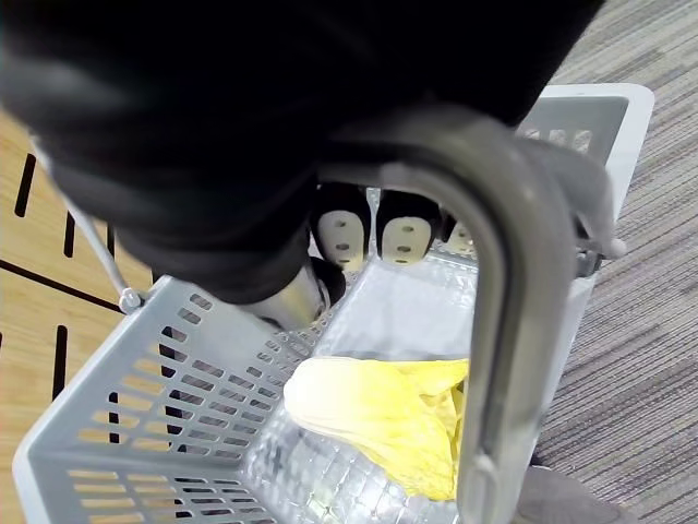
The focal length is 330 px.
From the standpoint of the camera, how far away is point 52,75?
40mm

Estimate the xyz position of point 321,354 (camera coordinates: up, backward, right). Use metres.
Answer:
(-0.090, -0.370, -0.022)

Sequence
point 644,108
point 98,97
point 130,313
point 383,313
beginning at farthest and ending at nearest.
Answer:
1. point 383,313
2. point 130,313
3. point 644,108
4. point 98,97

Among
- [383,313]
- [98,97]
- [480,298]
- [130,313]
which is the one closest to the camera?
[98,97]

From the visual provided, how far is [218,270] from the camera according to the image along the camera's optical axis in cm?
6.9

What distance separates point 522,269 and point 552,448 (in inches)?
23.07

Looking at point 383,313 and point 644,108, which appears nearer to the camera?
point 644,108

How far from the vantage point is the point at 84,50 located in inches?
1.51

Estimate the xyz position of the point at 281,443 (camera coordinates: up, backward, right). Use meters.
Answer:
(-0.175, -0.342, -0.061)

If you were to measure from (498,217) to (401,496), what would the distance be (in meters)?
0.324

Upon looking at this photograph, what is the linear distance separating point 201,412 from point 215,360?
5.0cm

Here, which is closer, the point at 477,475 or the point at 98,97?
the point at 98,97

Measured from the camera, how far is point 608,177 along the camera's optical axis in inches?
4.04

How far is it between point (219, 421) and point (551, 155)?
345 millimetres

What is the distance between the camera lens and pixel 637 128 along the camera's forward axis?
7.24 inches

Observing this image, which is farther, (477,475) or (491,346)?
(477,475)

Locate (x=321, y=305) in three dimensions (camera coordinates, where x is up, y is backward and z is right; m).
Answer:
(-0.010, -0.109, -0.006)

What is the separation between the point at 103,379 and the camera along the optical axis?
24.7 centimetres

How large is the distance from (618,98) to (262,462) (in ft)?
1.355

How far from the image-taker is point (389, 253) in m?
0.107

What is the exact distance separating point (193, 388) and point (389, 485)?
200 mm

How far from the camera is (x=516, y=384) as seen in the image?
6.8 centimetres

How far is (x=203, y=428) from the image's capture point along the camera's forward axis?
31.1 centimetres
